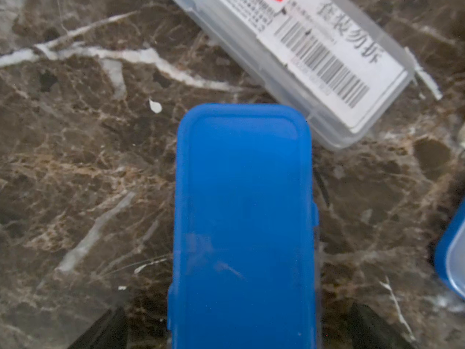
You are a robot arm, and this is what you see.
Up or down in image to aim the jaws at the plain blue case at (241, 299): Up
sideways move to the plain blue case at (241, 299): 0.001 m right
